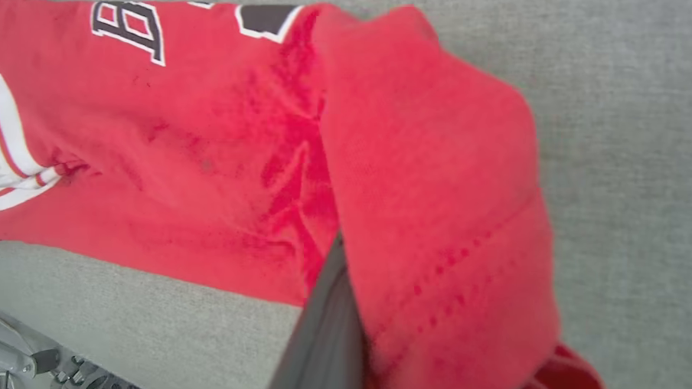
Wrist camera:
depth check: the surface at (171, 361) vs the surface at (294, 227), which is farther The surface at (171, 361)
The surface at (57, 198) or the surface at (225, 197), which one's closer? The surface at (225, 197)
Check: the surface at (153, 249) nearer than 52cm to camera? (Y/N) Y
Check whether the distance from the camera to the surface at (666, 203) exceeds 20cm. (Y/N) N
